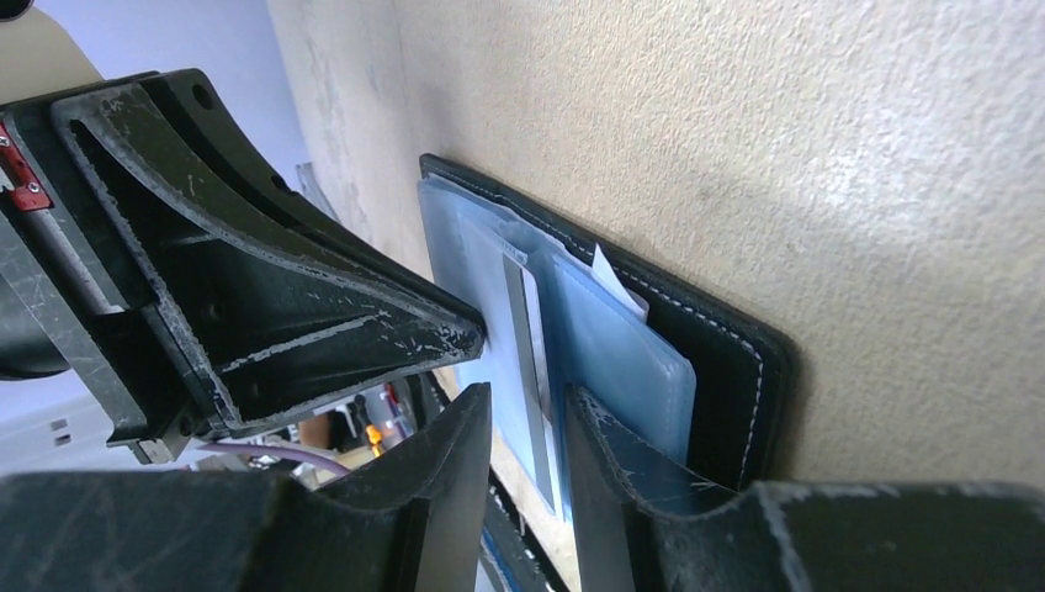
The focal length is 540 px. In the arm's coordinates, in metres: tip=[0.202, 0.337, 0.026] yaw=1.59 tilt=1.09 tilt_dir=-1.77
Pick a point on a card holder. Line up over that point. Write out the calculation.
Card holder: pixel (738, 352)
Where the gripper would land: (543, 391)
Error right in the image ≈ 0.051 m
Error up in the image ≈ 0.049 m
Image right, in the arm's axes = (cos(yaw), sin(yaw)) = (cos(1.59), sin(1.59)) = (-0.019, 1.000)
Image up, in the arm's axes = (-sin(yaw), cos(yaw)) = (-1.000, -0.019)
Move = error right × image right + error up × image up = 0.051 × (-0.019, 1.000) + 0.049 × (-1.000, -0.019) = (-0.050, 0.050) m
Target = tip + move = (0.202, 0.337) + (-0.050, 0.050) = (0.152, 0.387) m
Length of the move = √((-0.050)² + 0.050²) = 0.071 m
Lined up before moving (within 0.02 m)? 0.071 ≥ 0.02, so no
